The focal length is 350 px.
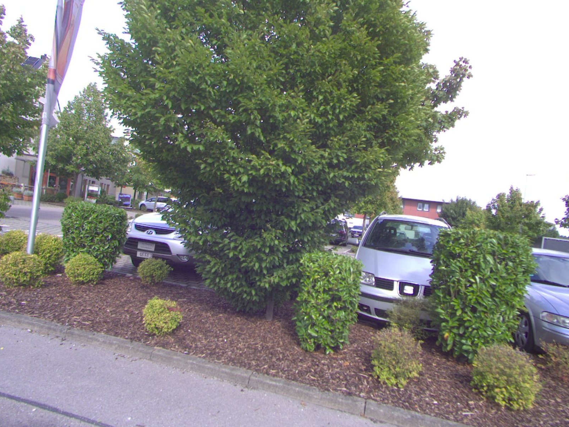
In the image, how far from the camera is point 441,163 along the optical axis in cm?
807

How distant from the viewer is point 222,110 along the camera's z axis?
2945 mm

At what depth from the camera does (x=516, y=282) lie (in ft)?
11.3

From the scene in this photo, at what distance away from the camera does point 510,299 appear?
3.41 meters

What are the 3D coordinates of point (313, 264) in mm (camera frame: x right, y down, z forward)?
(285, 490, 3467)

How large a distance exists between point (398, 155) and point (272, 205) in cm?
186

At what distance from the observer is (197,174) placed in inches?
137

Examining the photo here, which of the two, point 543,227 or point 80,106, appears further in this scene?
point 543,227

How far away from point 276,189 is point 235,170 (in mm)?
389

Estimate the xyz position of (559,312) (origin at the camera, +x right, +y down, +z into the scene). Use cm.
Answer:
(334, 116, 413)

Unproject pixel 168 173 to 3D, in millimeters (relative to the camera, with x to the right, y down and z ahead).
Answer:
(-1168, -382, 3582)

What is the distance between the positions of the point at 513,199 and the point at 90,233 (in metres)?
40.1

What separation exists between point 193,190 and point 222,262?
2.82ft

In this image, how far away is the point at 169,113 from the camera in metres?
2.97

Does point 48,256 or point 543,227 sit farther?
point 543,227

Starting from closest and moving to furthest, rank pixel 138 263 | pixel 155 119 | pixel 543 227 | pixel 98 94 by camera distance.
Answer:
pixel 155 119, pixel 98 94, pixel 138 263, pixel 543 227

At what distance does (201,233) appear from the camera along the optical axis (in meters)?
3.75

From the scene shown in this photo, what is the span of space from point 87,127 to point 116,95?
27.4m

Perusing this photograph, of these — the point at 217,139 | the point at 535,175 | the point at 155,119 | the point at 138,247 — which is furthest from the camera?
the point at 535,175

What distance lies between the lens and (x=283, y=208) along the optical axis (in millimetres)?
3512

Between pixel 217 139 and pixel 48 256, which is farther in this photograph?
pixel 48 256

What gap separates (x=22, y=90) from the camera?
12.1 metres

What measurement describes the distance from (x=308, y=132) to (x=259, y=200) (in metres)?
0.82
